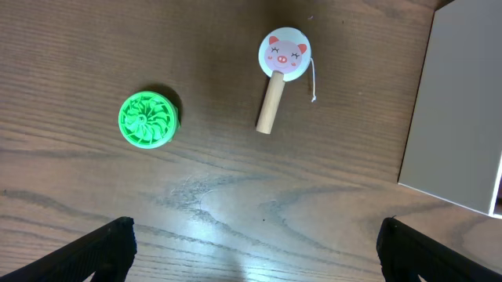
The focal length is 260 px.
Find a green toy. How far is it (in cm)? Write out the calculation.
Position in the image: (149, 122)
Edge pixels: (122, 105), (172, 135)
Apparent size = √((172 − 122)² + (135 − 105)²) = 58 px
True size ≈ 5.2 cm
Distance from the camera = focal length × true size / apparent size = 260 × 5.2 / 58 = 23.3 cm
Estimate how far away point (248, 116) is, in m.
0.258
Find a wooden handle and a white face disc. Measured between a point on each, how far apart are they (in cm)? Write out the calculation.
Wooden handle: pixel (276, 83), depth ≈ 23.9 cm
White face disc: pixel (285, 53), depth ≈ 23.7 cm
Gap across the image ≈ 2.9 cm
Depth gap = 23.9 − 23.7 = 0.2 cm
Total distance = √(gap across the image² + depth gap²) = √(2.9² + 0.2²) = 2.9 cm
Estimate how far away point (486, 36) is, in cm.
19.7
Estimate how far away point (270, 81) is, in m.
0.242
